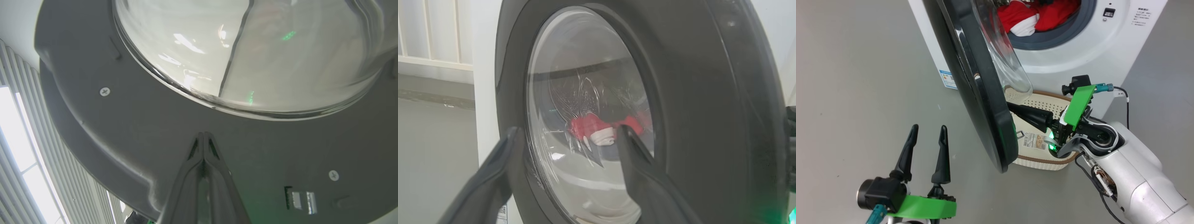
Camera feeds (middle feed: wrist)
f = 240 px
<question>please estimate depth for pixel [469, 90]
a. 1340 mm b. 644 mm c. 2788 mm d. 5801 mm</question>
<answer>a.</answer>
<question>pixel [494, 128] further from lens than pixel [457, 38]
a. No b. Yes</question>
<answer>a.</answer>
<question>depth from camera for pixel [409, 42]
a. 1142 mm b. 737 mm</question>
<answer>a.</answer>
